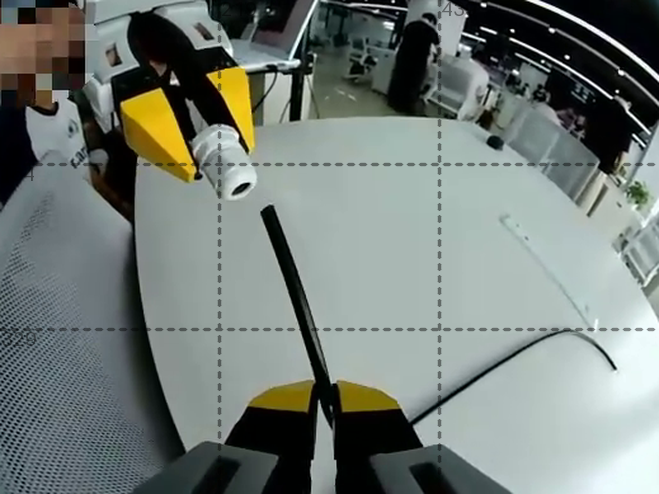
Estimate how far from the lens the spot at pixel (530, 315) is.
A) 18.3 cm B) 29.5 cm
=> B) 29.5 cm
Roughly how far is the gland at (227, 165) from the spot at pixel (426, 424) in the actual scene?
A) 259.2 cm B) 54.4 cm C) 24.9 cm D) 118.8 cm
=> C) 24.9 cm
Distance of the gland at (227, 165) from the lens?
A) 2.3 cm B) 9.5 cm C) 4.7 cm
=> B) 9.5 cm
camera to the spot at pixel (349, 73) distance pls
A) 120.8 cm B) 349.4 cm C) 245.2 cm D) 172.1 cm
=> B) 349.4 cm
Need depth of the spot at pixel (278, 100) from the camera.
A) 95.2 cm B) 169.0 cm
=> B) 169.0 cm
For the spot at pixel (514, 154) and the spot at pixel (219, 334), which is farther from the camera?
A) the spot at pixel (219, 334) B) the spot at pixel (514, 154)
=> B) the spot at pixel (514, 154)
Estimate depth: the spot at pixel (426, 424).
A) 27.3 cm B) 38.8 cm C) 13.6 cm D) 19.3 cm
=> D) 19.3 cm
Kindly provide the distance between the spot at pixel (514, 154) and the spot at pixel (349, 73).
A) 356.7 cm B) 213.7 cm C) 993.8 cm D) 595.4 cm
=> A) 356.7 cm
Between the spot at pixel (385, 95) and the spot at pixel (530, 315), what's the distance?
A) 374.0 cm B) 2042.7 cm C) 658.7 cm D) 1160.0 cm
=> A) 374.0 cm
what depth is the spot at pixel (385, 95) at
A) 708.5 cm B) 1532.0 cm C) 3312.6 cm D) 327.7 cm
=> D) 327.7 cm
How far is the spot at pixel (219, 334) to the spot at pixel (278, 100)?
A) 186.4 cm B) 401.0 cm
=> A) 186.4 cm
